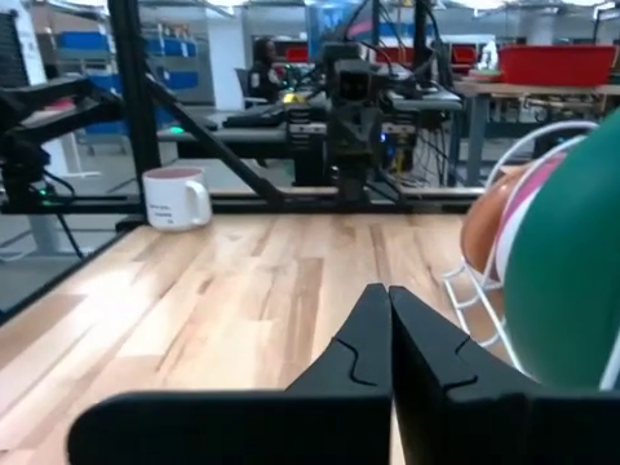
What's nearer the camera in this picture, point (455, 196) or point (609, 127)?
point (609, 127)
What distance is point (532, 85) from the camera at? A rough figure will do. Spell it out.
two thousand three hundred thirty-four millimetres
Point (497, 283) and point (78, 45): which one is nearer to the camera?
point (497, 283)
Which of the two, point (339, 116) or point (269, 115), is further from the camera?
point (269, 115)
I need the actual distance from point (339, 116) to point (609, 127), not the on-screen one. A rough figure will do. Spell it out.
three hundred ninety millimetres
